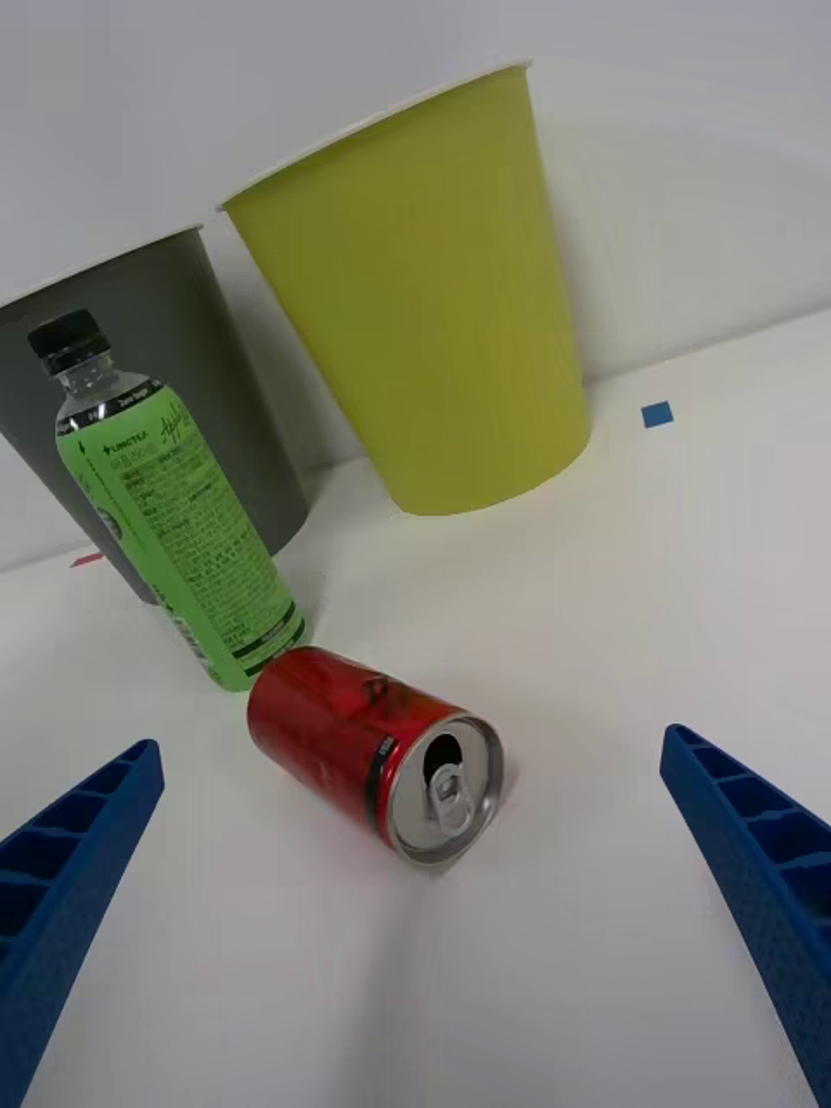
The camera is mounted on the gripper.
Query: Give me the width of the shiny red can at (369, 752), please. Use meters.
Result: roughly 0.050m
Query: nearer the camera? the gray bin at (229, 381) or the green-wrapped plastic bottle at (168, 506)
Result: the green-wrapped plastic bottle
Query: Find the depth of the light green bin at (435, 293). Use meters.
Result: roughly 0.381m
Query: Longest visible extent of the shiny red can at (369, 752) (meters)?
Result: roughly 0.110m
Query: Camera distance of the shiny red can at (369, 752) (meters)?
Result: roughly 0.225m
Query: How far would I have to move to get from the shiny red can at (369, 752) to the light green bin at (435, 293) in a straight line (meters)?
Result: roughly 0.265m
